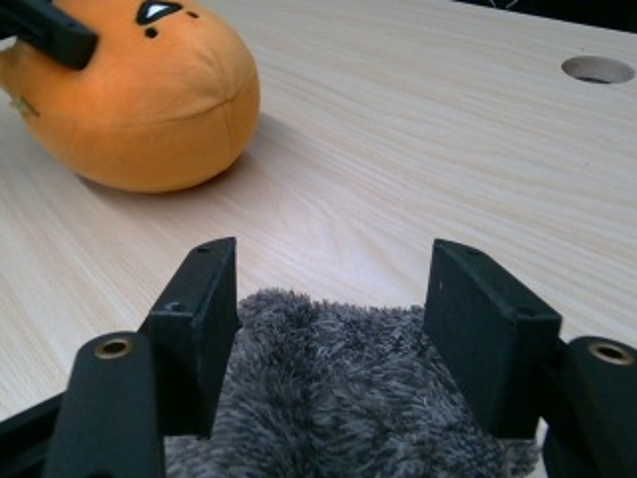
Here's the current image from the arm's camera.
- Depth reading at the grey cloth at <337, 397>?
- Approximately 13.4 centimetres.
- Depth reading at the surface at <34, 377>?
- Approximately 18.2 centimetres.
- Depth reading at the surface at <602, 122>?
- Approximately 29.9 centimetres.
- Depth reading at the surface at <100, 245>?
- Approximately 23.8 centimetres.
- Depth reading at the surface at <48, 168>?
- Approximately 29.5 centimetres.
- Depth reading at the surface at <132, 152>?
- Approximately 22.1 centimetres.
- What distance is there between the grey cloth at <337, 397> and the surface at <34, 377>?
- Approximately 14.0 centimetres.
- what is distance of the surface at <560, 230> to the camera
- Approximately 23.1 centimetres.
